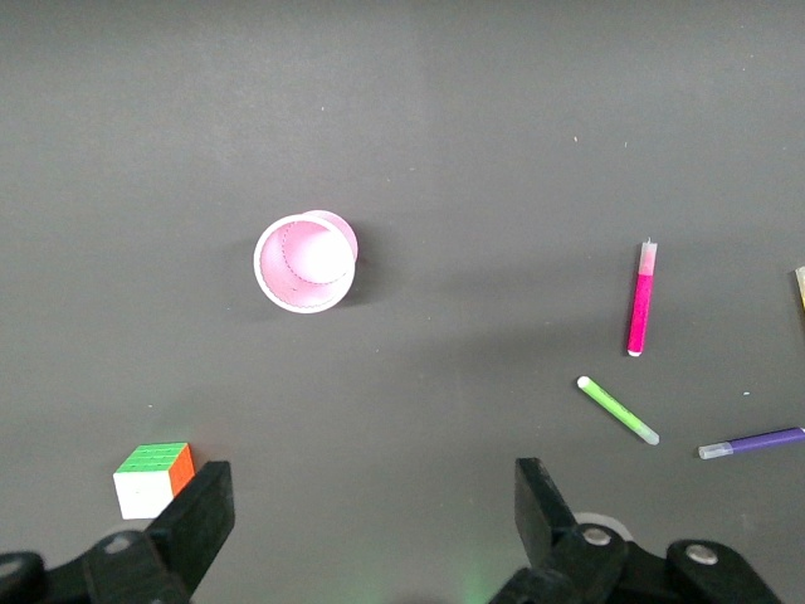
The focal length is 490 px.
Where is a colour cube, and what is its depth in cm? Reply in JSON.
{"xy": [157, 471], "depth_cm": 53.9}
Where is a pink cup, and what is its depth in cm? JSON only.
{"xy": [306, 254], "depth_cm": 53.0}
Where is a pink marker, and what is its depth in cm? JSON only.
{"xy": [649, 248], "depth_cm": 53.8}
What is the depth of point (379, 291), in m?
0.548
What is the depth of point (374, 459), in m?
0.606
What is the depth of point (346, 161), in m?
0.509
